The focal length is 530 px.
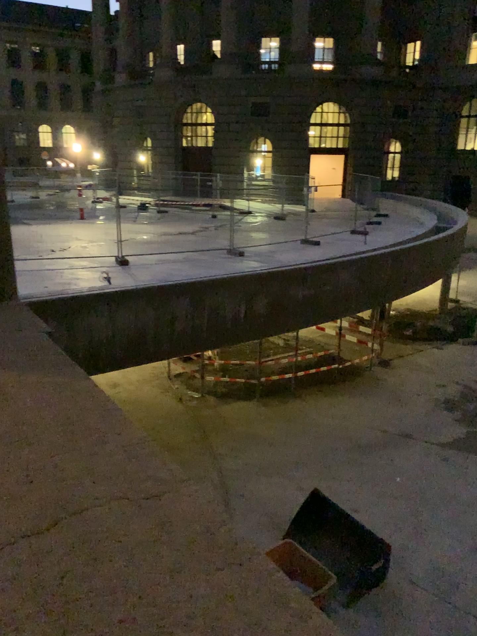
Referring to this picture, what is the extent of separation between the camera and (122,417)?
1.03 metres

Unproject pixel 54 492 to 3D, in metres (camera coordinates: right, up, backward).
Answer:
(-0.27, -0.27, -0.78)

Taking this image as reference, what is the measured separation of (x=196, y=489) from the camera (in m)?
0.81

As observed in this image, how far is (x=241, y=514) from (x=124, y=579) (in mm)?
202

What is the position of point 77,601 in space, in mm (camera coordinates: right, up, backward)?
(-182, -329, -598)

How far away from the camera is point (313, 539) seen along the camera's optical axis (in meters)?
0.70

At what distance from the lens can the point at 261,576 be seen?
0.64 meters

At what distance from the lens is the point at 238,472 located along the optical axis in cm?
91

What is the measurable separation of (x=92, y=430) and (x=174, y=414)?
0.20 m

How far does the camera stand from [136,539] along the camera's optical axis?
0.69m

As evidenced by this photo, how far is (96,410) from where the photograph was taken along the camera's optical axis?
3.44 ft

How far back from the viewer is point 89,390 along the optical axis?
114 cm

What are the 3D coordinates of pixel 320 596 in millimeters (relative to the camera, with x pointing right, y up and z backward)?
(100, -342, -632)

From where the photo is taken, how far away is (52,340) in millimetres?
1461
